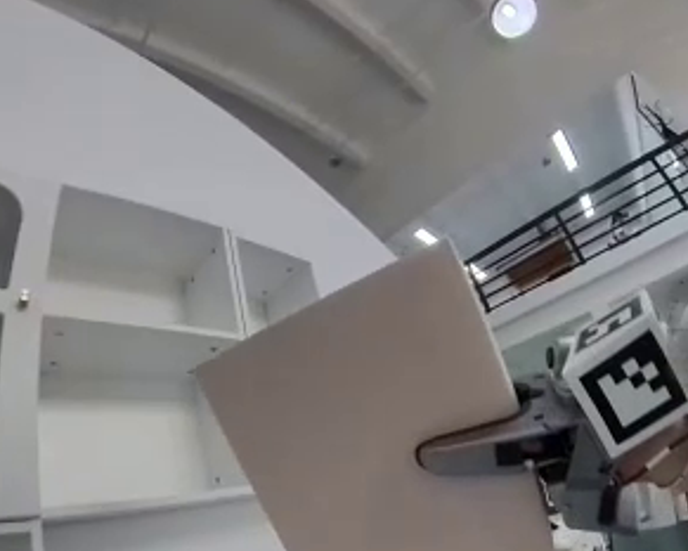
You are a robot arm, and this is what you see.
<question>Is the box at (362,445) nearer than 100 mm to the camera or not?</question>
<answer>no</answer>
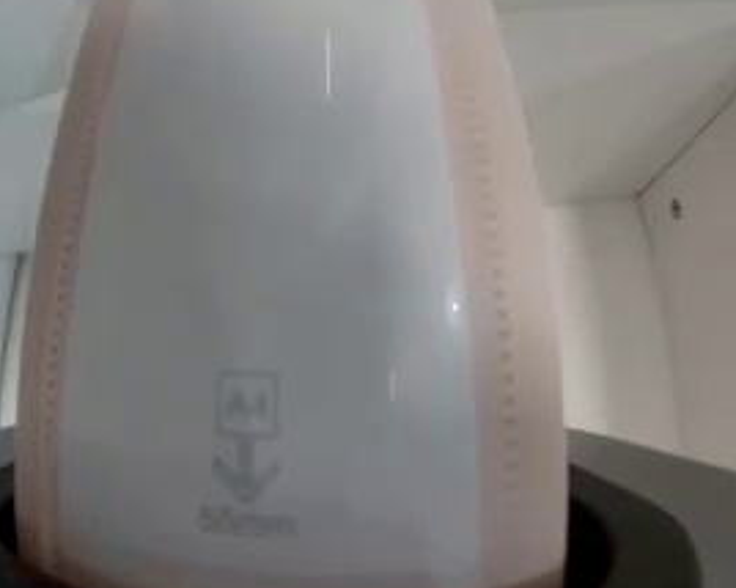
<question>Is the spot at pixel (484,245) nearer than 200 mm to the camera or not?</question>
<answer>yes</answer>
